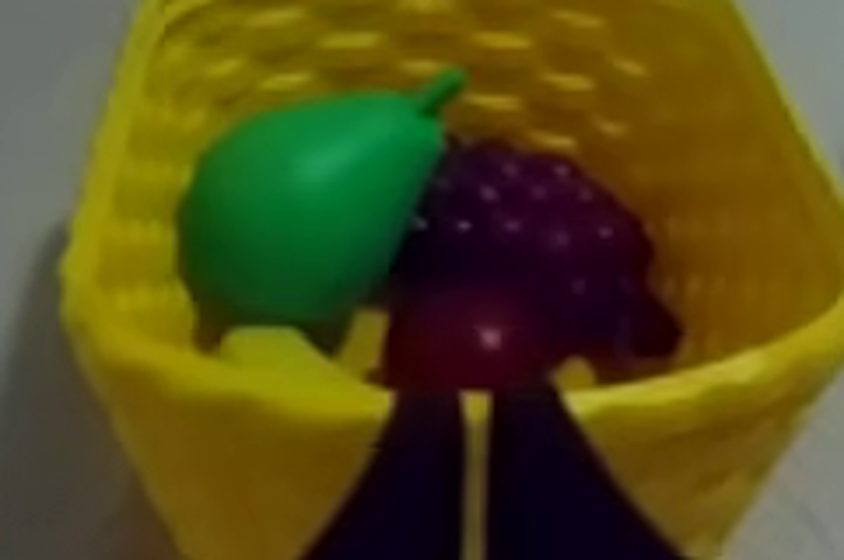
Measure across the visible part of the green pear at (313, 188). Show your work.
Actual size ≈ 6.3 cm
Edges: (207, 144), (407, 228)
Apparent size = √((407 - 207)² + (228 - 144)²) = 217 px
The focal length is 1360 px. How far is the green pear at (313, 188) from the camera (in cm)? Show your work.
Depth = focal length × actual size / apparent size = 1360 × 6.3 / 217 = 39.5 cm
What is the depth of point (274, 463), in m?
0.262
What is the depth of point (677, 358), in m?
0.386
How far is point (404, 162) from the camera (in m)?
0.395
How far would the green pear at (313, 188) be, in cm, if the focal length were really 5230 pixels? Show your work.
Depth = focal length × actual size / apparent size = 5230 × 6.3 / 217 = 151.8 cm
